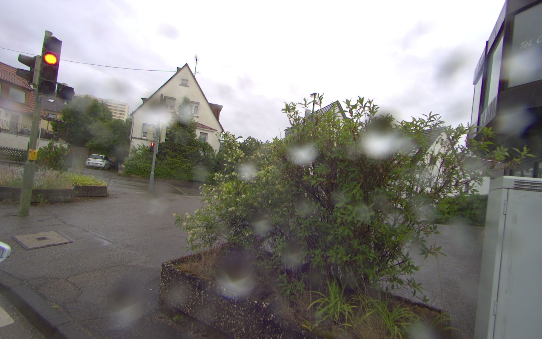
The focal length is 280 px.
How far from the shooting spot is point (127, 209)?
7.36m

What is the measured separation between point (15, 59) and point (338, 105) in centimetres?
635

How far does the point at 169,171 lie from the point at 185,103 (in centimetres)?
627

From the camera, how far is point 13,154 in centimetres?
2109

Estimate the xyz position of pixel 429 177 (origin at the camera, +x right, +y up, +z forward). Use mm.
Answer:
(1353, -5, 2390)

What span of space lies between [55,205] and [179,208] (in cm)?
301

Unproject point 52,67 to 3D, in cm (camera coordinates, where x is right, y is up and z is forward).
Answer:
(-425, 203, 538)

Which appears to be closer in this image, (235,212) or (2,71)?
(235,212)

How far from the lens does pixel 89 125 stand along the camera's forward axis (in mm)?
36486

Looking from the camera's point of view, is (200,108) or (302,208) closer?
(302,208)

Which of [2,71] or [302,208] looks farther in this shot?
[2,71]

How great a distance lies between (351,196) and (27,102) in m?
38.0

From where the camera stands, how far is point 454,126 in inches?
99.0

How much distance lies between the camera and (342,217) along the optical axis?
2409 millimetres

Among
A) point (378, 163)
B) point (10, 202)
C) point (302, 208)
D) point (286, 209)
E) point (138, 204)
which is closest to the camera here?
point (378, 163)

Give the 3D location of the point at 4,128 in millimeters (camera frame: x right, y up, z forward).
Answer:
(-25154, 4407, 26143)

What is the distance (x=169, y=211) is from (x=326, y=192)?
6509mm

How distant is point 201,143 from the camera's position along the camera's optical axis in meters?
25.3

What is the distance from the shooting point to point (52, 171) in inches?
290

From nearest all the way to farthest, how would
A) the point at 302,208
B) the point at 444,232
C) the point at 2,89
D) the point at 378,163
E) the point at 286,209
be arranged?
the point at 378,163
the point at 444,232
the point at 302,208
the point at 286,209
the point at 2,89

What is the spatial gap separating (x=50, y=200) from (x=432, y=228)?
26.2 ft

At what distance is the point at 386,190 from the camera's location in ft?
6.59

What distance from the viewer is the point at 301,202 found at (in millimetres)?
2619
